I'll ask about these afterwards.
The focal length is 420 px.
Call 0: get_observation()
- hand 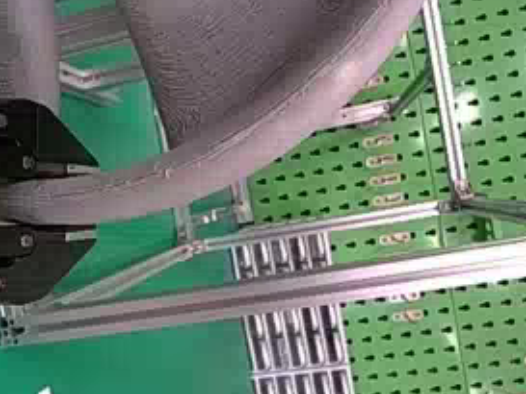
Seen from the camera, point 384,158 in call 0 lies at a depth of 41.2 inches.
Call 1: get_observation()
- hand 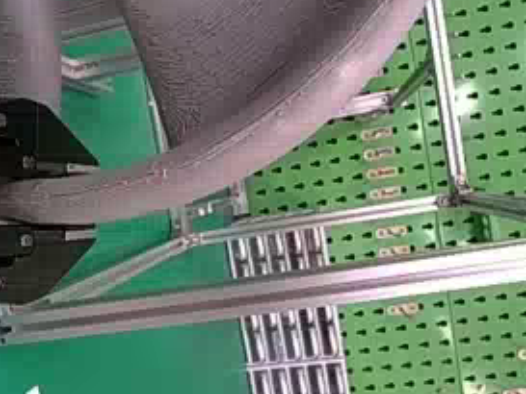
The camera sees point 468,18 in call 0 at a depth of 39.7 inches.
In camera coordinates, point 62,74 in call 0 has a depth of 15.8 inches.
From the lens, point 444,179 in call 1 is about 40.1 inches away.
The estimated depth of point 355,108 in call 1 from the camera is 39.6 inches.
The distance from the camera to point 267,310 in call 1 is 9.8 inches.
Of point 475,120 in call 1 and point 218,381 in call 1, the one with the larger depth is point 475,120 in call 1.
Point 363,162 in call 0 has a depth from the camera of 41.5 inches.
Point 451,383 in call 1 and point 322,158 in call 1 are 25.9 inches apart.
